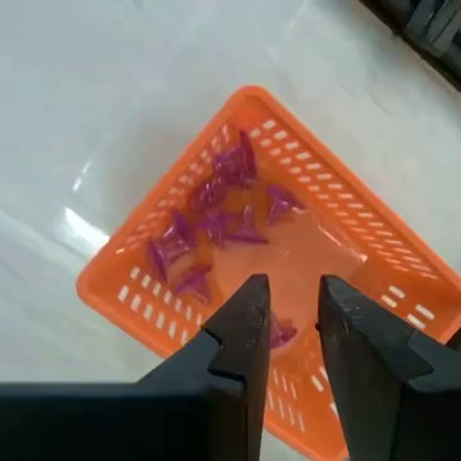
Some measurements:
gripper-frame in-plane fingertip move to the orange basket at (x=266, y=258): 0.009 m left, 0.043 m down.
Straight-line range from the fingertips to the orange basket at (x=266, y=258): 0.130 m.
